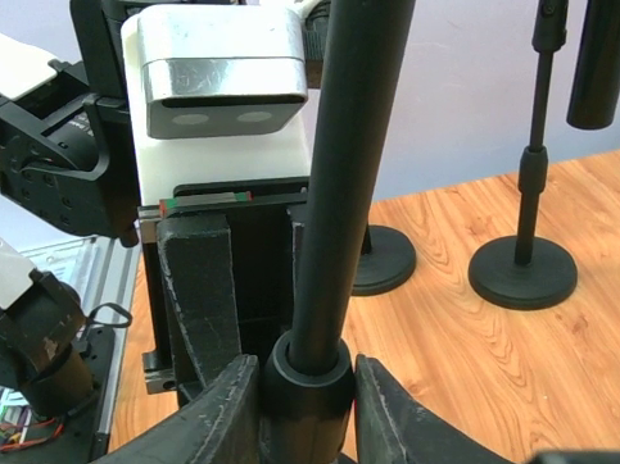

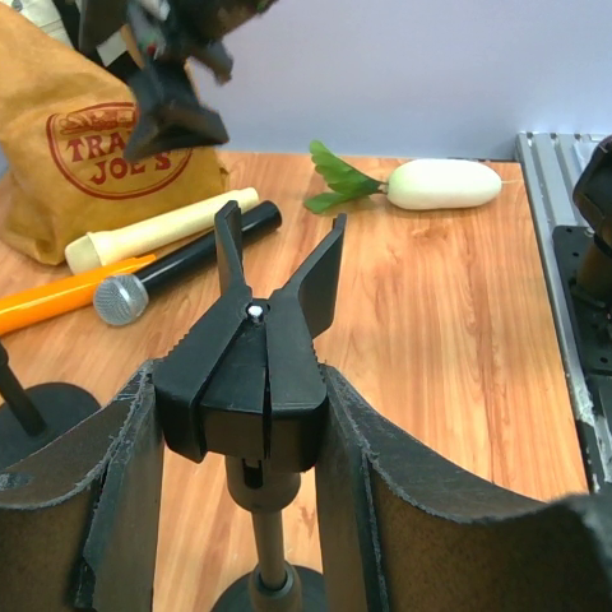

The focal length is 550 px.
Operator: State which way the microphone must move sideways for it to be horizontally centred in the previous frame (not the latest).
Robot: left
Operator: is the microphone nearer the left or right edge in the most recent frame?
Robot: left
